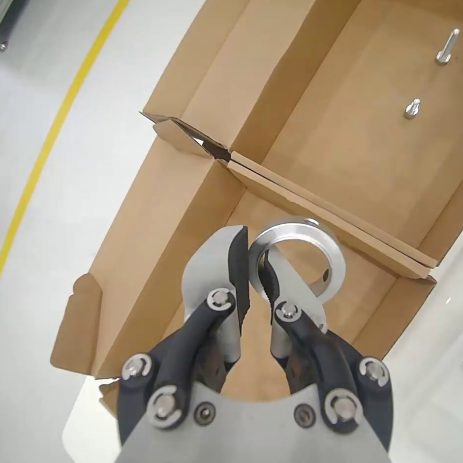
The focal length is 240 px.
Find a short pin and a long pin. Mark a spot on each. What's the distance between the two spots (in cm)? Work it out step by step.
Short pin: at (410, 108), depth ≈ 23.8 cm
Long pin: at (446, 47), depth ≈ 22.1 cm
Gap in the image plane ≈ 7.2 cm
Depth gap = 23.8 − 22.1 = 1.7 cm
Total distance = √(gap in the image plane² + depth gap²) = √(7.2² + 1.7²) = 7.4 cm
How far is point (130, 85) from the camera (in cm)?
122.1
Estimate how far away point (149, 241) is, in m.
0.28
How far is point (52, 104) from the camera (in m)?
1.38
